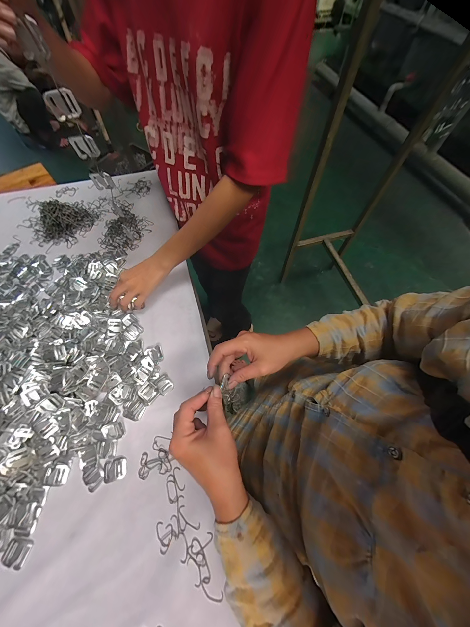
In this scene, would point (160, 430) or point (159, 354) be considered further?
point (159, 354)

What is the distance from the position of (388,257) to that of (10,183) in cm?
207.3

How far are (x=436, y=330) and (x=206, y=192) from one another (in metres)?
0.488

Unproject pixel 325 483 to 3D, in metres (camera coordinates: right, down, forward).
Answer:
(0.093, 0.174, 0.229)

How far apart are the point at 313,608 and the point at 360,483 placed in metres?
0.137

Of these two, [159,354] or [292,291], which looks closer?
[159,354]

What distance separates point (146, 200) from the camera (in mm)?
664

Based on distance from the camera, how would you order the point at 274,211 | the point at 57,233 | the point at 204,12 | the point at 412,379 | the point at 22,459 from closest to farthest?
the point at 412,379 → the point at 204,12 → the point at 22,459 → the point at 57,233 → the point at 274,211

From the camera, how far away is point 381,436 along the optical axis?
227mm

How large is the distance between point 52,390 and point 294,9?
0.639 m

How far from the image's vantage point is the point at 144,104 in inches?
17.26

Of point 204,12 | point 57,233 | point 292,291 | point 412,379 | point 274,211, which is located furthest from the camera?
point 292,291

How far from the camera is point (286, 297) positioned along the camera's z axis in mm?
1465

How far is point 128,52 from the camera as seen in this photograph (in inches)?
15.87

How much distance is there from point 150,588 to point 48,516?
186 millimetres

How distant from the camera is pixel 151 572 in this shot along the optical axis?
0.313m

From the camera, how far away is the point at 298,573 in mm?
233

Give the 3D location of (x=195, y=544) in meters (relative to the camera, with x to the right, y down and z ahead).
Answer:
(-0.058, 0.339, 0.328)

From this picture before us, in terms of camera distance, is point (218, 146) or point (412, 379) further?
point (218, 146)

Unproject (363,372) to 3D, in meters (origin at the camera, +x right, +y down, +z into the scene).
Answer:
(0.167, 0.078, 0.292)

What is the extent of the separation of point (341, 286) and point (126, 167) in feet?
4.794

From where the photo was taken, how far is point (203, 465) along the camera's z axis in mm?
241

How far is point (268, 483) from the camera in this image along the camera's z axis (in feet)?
1.191
